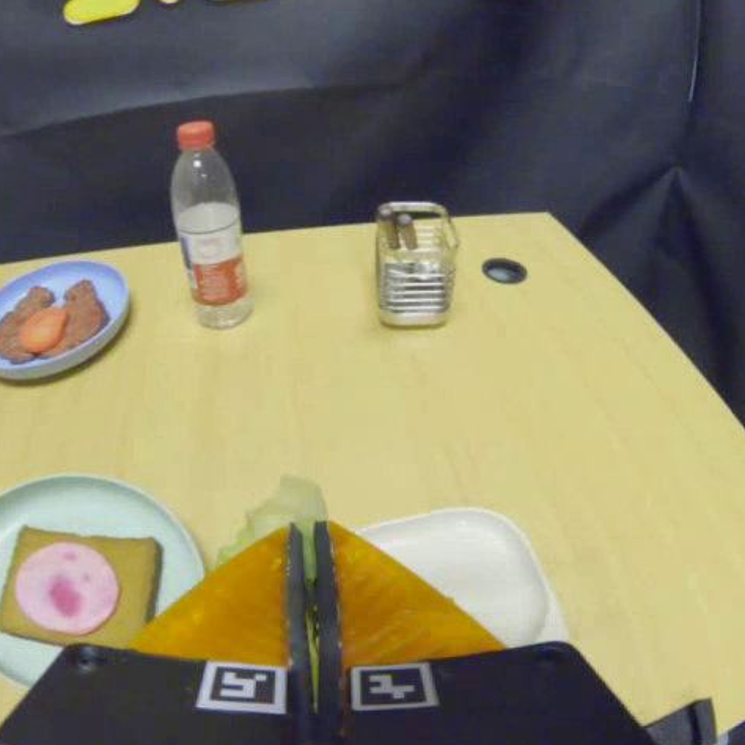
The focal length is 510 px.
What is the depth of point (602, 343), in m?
0.462
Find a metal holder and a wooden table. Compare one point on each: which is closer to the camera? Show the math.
Metal holder: pixel (415, 264), depth ~ 48.3 cm
Wooden table: pixel (401, 412), depth ~ 40.7 cm
Compare the depths: 40.7 < 48.3
Answer: wooden table
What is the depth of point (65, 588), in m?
0.242
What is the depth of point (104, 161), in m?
0.691
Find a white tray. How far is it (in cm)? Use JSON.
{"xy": [469, 566], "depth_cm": 27.4}
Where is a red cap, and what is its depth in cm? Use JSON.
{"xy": [197, 135], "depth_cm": 39.7}
